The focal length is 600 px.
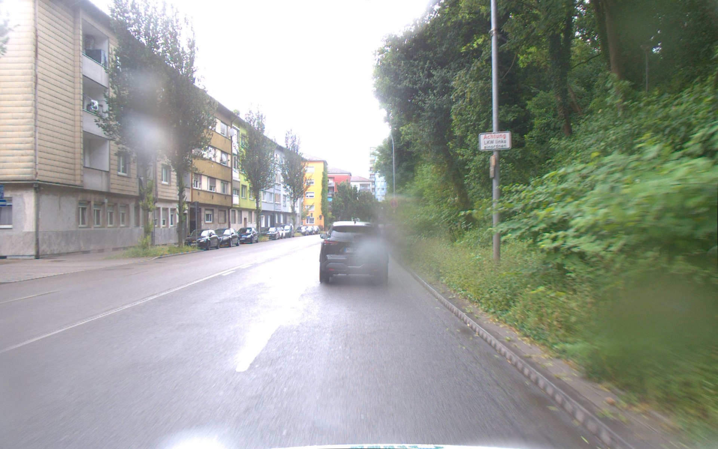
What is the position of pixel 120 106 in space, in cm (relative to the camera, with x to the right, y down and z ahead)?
(-1233, -550, 3050)

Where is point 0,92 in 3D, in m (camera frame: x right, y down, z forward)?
(-17.05, -5.73, 28.23)

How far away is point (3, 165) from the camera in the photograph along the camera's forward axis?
28.2 meters

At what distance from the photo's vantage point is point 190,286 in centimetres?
1526

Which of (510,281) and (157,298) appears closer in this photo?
(510,281)

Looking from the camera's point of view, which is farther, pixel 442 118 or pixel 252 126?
pixel 252 126

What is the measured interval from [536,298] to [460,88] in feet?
48.7

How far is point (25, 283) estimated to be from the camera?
18.5 metres

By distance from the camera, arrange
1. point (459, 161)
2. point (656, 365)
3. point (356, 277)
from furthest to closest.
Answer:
1. point (459, 161)
2. point (356, 277)
3. point (656, 365)

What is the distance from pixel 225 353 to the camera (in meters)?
7.38

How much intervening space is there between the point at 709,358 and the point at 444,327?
5.17m

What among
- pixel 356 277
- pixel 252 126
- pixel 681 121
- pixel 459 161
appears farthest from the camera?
pixel 252 126

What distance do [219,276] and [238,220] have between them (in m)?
53.0

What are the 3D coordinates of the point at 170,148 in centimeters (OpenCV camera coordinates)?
(-1226, -433, 3813)

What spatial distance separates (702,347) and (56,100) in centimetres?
3213

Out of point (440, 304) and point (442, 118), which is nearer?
point (440, 304)

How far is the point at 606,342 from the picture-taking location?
5.05 meters

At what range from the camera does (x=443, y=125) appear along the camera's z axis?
25.7 m

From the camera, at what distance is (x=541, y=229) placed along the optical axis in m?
8.25

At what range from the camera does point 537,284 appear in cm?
840

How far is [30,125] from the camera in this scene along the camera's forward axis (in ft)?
92.7

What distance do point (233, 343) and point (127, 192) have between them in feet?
110

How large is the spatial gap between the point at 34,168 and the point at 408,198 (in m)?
31.8
